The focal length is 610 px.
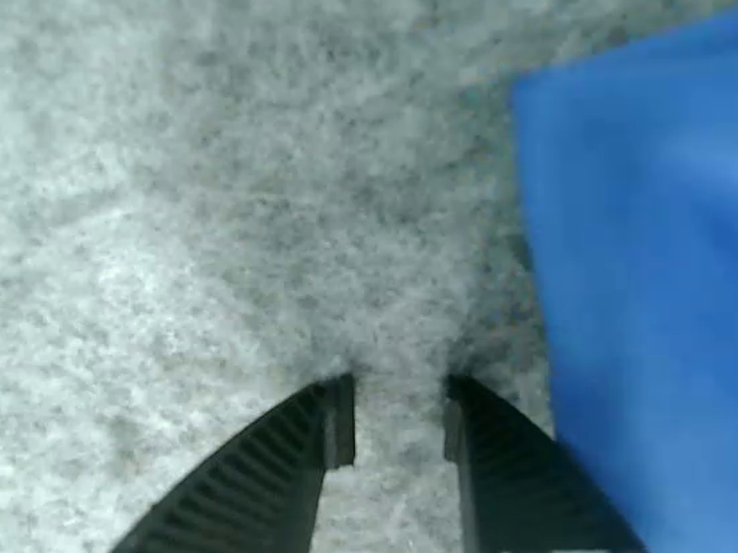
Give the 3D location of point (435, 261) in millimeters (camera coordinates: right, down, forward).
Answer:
(14, -3, 127)

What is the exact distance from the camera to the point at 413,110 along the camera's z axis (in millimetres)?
113

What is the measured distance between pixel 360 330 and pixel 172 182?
4.9 cm

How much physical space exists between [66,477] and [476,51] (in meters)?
0.135

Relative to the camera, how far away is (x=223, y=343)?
13.4cm

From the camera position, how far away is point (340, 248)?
0.410ft

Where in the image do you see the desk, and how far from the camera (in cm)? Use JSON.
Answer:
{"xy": [231, 172], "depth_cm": 11.8}

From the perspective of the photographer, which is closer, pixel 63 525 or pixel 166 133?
pixel 166 133

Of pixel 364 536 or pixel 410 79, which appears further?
pixel 364 536

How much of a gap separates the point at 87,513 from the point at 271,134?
0.358 ft

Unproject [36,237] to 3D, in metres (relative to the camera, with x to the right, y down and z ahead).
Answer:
(-0.066, -0.008, 0.124)

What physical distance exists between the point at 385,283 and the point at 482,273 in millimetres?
21

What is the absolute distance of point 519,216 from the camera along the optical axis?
12.3cm

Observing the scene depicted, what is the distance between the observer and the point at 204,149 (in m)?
0.115

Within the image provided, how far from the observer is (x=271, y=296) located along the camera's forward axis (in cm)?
13.0

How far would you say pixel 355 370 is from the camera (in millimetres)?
138

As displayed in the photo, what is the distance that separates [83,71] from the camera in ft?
0.356
